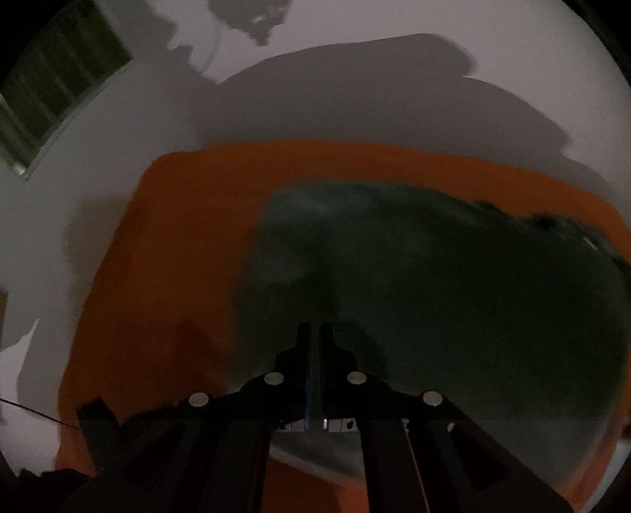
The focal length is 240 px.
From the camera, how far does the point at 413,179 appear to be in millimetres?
337

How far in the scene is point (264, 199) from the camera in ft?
1.32

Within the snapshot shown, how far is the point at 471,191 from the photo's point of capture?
30.4cm

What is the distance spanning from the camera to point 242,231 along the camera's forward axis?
0.39m
